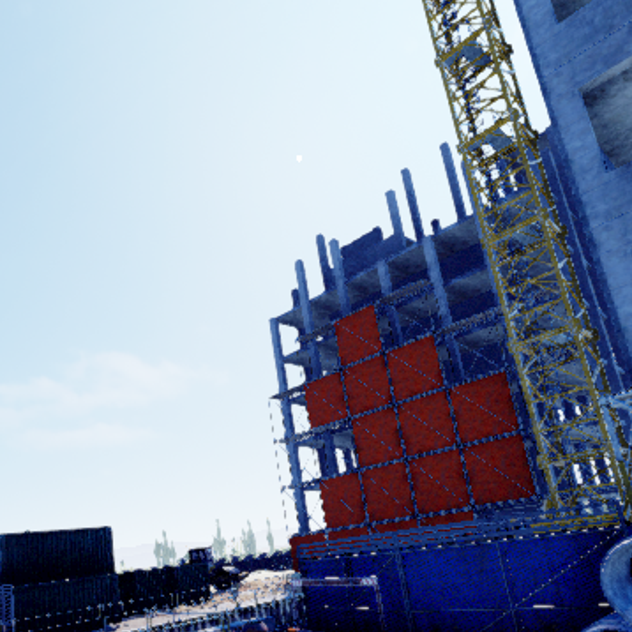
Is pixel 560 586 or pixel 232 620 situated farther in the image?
pixel 232 620

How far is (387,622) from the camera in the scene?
36.1 feet

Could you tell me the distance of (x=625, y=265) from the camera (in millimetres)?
13018

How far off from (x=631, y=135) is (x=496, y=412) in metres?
22.0

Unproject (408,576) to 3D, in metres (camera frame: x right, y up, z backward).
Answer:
(1.80, -5.17, -10.73)

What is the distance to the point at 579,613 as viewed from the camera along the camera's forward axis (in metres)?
8.89

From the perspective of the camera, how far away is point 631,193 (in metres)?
13.3

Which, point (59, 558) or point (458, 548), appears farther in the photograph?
point (59, 558)

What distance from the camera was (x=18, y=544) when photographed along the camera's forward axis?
2495 cm

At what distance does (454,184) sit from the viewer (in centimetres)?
5402

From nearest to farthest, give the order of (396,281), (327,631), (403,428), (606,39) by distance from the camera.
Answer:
(327,631) < (606,39) < (403,428) < (396,281)

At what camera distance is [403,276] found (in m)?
49.9

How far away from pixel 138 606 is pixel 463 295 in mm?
31904

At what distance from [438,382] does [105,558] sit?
79.4 ft

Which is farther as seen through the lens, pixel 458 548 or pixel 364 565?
pixel 364 565

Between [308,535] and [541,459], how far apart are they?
81.4ft

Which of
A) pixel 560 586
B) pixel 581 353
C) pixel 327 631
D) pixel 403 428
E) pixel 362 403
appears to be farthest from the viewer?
pixel 362 403

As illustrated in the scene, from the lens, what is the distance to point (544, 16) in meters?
15.6

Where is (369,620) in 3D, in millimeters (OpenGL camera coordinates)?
(1153, -6596, -11490)

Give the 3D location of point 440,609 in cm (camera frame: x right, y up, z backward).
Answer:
(230, -551, -1013)

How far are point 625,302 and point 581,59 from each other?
5.73m

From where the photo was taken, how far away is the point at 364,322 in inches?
1746

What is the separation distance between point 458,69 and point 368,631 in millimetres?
29675
